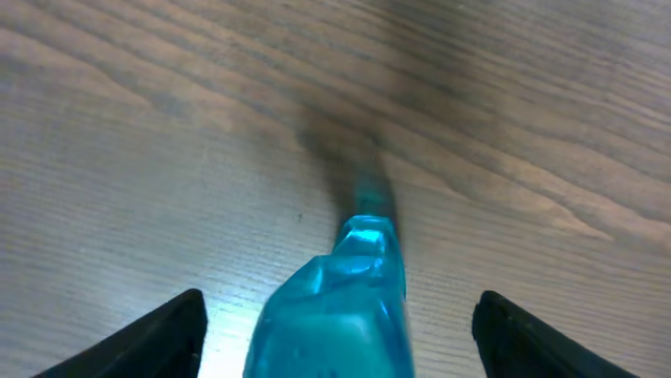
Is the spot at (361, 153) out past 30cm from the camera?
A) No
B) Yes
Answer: A
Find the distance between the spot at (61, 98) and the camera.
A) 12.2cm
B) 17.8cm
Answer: B
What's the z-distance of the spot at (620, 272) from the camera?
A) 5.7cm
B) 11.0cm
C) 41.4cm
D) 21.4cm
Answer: D
